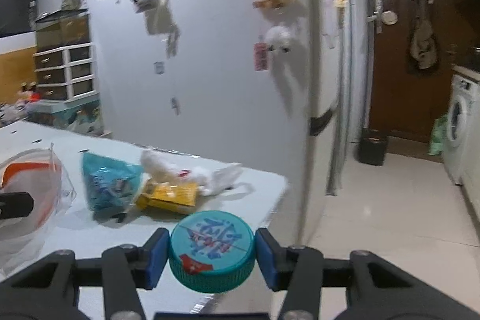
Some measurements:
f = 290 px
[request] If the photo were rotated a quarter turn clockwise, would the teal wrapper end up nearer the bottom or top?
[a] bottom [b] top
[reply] b
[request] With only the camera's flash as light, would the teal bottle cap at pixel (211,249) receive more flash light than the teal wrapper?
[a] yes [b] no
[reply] a
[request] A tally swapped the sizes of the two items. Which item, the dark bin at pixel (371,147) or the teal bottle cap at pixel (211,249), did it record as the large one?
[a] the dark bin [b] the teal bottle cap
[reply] b
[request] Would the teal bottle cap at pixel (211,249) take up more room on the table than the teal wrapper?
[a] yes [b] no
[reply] b
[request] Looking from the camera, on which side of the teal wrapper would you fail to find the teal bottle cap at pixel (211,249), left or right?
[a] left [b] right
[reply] a
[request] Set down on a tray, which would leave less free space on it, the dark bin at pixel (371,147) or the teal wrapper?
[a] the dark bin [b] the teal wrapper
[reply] a
